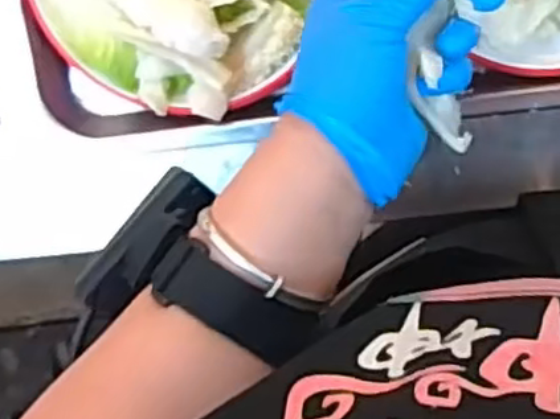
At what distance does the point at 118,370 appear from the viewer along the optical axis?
1.156 ft

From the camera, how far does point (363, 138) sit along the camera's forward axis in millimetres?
358

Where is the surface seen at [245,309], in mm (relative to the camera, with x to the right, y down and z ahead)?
(-11, 39, 350)

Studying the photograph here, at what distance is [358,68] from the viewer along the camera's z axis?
1.194 feet

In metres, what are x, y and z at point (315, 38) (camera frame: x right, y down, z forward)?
(0.017, -0.077, 0.378)

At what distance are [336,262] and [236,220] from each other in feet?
0.157

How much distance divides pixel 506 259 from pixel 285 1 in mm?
187

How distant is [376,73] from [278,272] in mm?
94

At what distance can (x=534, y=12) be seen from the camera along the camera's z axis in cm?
41.7

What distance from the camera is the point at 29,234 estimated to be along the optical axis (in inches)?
23.46

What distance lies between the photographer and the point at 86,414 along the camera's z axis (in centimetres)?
34.9

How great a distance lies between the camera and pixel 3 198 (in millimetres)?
585

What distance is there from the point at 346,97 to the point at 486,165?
5.87 inches

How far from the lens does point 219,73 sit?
458 mm

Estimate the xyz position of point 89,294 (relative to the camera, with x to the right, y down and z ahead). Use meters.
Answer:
(-0.078, 0.034, 0.395)

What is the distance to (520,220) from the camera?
0.426 m
